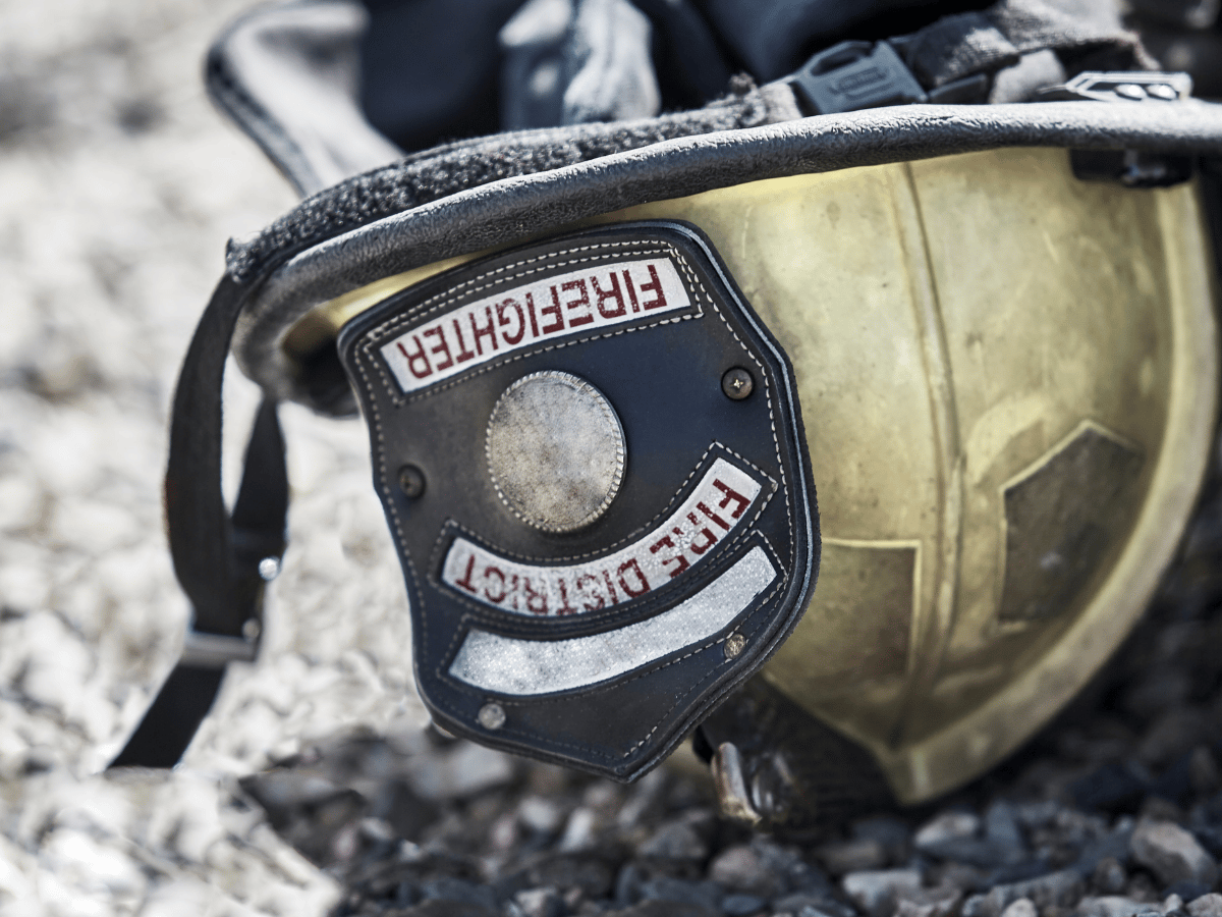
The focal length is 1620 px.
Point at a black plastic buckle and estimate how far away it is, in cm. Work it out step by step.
Pixel: (855, 78)
Endpoints: (789, 81), (915, 77)
Span in the image = √((915 − 789)² + (81 − 77)²) = 126 px
Physical span ≈ 3.6 cm
Distance = focal length × physical span ÷ span in the image = 1620 × 3.6 ÷ 126 = 46.3 cm
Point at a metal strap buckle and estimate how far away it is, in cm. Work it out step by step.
Pixel: (1120, 87)
Endpoints: (1037, 93), (1191, 85)
Span in the image = √((1191 − 1037)² + (93 − 85)²) = 154 px
Physical span ≈ 4.5 cm
Distance = focal length × physical span ÷ span in the image = 1620 × 4.5 ÷ 154 = 47.3 cm
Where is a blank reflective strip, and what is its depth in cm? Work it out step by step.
Pixel: (611, 646)
Endpoints: (459, 680), (775, 577)
Span in the image = √((775 − 459)² + (680 − 577)²) = 332 px
Physical span ≈ 9.0 cm
Distance = focal length × physical span ÷ span in the image = 1620 × 9.0 ÷ 332 = 43.9 cm
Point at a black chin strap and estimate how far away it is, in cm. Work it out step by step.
Pixel: (213, 538)
Endpoints: (172, 765), (242, 285)
Span in the image = √((242 − 172)² + (765 − 285)²) = 485 px
Physical span ≈ 16.5 cm
Distance = focal length × physical span ÷ span in the image = 1620 × 16.5 ÷ 485 = 55.1 cm
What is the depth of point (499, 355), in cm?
44.3
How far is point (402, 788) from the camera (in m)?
0.58
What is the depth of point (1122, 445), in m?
0.50
